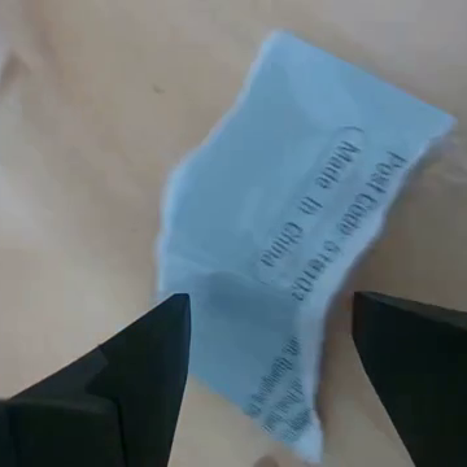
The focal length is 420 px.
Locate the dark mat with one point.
I can't spot any dark mat.
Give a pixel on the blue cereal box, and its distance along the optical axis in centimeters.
There isn't a blue cereal box in this view.
Is the white scrap located at x=297, y=223 less than 5 centimeters from the gripper's fingertips? Yes or no?
Yes
